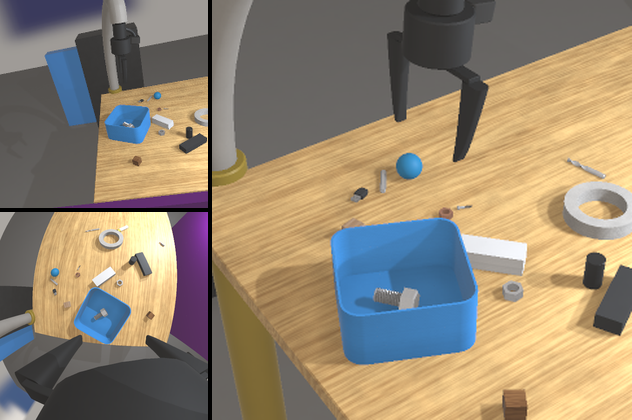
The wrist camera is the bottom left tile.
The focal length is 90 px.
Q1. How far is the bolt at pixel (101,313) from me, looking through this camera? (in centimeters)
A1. about 40.2 cm

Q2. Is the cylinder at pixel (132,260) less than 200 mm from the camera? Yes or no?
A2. no

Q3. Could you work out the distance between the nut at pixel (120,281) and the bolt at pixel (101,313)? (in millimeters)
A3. about 164 mm

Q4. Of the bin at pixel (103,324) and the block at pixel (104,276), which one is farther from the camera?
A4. the bin

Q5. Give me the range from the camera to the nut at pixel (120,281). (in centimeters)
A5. about 38.0 cm

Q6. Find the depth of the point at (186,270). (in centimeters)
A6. about 45.1 cm

